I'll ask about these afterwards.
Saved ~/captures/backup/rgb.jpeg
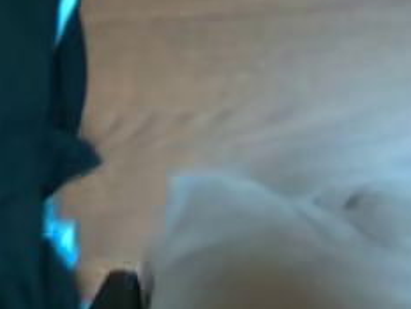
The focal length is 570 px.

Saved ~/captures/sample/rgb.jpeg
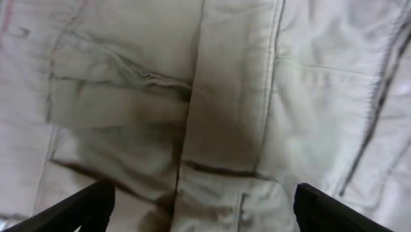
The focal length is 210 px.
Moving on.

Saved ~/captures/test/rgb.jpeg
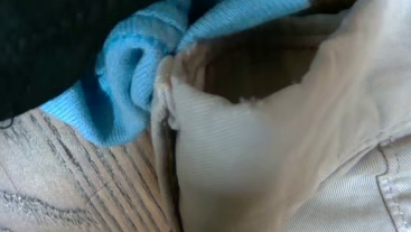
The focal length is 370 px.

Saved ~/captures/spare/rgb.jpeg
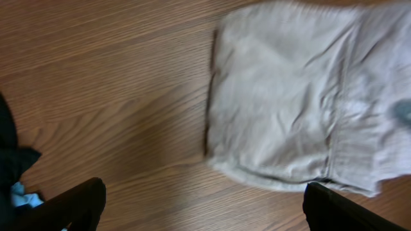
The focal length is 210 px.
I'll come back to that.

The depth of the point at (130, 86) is 33.6 cm.
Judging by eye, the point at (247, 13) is 34.9 cm from the camera.
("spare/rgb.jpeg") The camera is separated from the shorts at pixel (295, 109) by 36.7 cm.
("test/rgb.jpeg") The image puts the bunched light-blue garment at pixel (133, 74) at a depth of 7.6 cm.
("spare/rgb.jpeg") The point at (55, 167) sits 33.1 cm from the camera.
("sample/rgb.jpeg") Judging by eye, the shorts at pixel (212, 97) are 12.1 cm from the camera.
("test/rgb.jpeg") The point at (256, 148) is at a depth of 7.6 cm.
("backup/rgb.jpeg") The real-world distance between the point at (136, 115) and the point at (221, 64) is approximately 8.6 cm.
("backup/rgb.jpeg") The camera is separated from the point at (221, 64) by 49.2 cm.
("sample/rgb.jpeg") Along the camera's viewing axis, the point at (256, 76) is 11.6 cm out.
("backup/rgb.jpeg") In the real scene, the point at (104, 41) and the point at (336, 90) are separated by 20.9 cm, point to point.
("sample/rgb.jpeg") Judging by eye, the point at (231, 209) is 13.2 cm from the camera.
